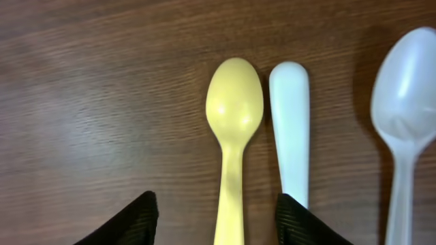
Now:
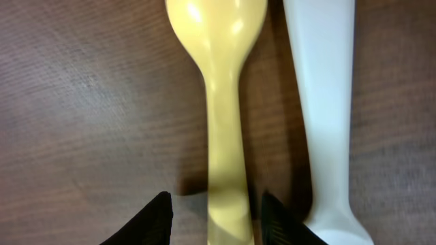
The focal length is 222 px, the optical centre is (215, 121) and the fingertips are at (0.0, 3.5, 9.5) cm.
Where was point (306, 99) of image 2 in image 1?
[282, 163]
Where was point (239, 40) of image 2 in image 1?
[246, 127]
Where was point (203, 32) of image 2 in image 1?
[223, 118]
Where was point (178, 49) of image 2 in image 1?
[206, 128]
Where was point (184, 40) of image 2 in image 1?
[211, 122]
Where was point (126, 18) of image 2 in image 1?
[176, 106]
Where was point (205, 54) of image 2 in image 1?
[223, 131]
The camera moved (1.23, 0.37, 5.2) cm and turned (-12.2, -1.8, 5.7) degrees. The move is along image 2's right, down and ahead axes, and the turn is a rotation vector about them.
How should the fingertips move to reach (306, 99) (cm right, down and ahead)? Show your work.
Match in image 1: (282, 163)
Lens distortion: small
Without the rotation = (282, 163) rotated by (12.2, 1.8, -5.7) degrees = (290, 108)
Shift in x = 290 - 306 = -16 px
Pixels from centre = 290 - 215 = 75 px
Depth = (focal length · move right - pixels from centre · move ahead) / shift = (222 · 1.23 - 75 · 5.2) / (-16) = (273.06 - 390) / (-16) = -116.94 / (-16) = 7.3 cm
Right of the camera = (x - centre x) · depth / focal length = (306 - 215) · 7.3 / 222 = 3.0 cm
Down from the camera = (y - centre y) · depth / focal length = (99 - 121) · 7.3 / 222 = -0.7 cm
From the fingertips = (right, down, depth) - fingertips = (3.0, -0.7, 7.3) - (0.0, 3.5, 9.5) = (3.0, -4.2, -2.2) cm
Between the fingers? no
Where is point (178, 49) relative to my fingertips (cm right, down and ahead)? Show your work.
Match in image 1: (206, 128)
Lens distortion: small
Without the rotation = (206, 128) rotated by (12.2, 1.8, -5.7) degrees = (211, 81)
Shift in x = 211 - 178 = 33 px
Pixels from centre = 211 - 215 = -4 px
Depth = (focal length · move right - pixels from centre · move ahead) / shift = (222 · 1.23 - (-4) · 5.2) / 33 = (273.06 - (-20.8)) / 33 = 293.86 / 33 = 8.9 cm
Right of the camera = (x - centre x) · depth / focal length = (178 - 215) · 8.9 / 222 = -1.5 cm
Down from the camera = (y - centre y) · depth / focal length = (49 - 121) · 8.9 / 222 = -2.9 cm
From the fingertips = (right, down, depth) - fingertips = (-1.5, -2.9, 8.9) - (0.0, 3.5, 9.5) = (-1.5, -6.4, -0.6) cm
Between the fingers? no
